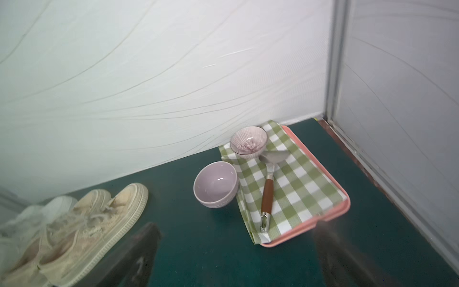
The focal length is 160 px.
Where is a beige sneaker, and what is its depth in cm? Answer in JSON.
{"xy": [72, 258], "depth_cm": 38.6}
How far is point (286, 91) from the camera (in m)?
0.516
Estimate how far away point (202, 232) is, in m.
0.395
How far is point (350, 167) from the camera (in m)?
0.415
